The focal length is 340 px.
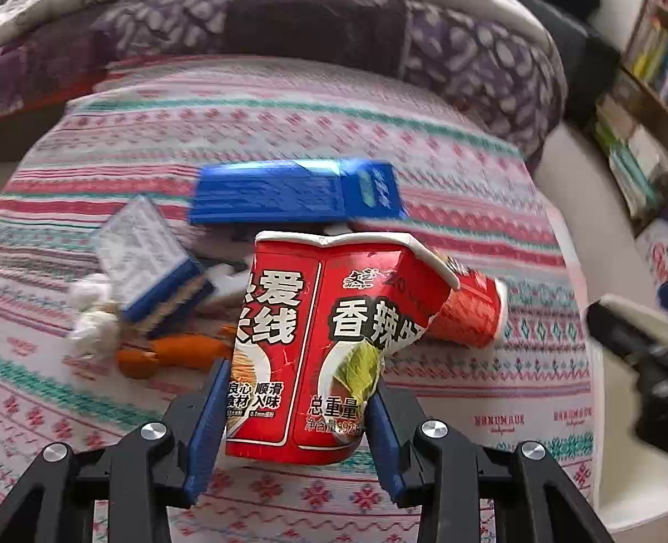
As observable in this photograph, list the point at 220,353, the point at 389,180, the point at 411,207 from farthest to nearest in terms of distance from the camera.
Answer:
the point at 411,207 > the point at 389,180 > the point at 220,353

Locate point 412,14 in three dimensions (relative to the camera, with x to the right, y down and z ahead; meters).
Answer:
(0.127, -0.373, 0.389)

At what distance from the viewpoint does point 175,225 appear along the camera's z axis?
0.244 meters

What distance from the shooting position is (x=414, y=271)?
124 mm

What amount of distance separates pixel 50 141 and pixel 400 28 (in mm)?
490

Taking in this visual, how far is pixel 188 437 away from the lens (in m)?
0.070

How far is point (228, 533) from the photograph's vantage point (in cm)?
14.3

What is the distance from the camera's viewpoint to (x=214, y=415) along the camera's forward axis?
0.282 ft

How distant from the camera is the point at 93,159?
27.6 cm

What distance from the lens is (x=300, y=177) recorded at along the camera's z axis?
235 millimetres

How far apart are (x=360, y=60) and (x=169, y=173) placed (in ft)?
1.060

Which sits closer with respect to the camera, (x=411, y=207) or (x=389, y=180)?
(x=389, y=180)

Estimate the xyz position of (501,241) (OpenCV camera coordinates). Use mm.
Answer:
(146, -26, 272)

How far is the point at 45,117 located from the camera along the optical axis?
1.632ft

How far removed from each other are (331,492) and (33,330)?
0.243 meters

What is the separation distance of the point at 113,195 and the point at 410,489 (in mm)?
310

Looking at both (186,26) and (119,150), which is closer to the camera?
(119,150)

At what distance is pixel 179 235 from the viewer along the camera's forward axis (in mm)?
237

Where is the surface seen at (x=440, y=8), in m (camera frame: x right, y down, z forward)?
(0.177, -0.399, 0.392)

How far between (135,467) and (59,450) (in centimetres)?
2.2

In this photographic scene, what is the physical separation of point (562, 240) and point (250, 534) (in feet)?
1.170

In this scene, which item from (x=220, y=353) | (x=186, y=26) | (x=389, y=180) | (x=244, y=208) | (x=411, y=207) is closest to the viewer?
(x=220, y=353)

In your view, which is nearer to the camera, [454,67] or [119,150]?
[119,150]
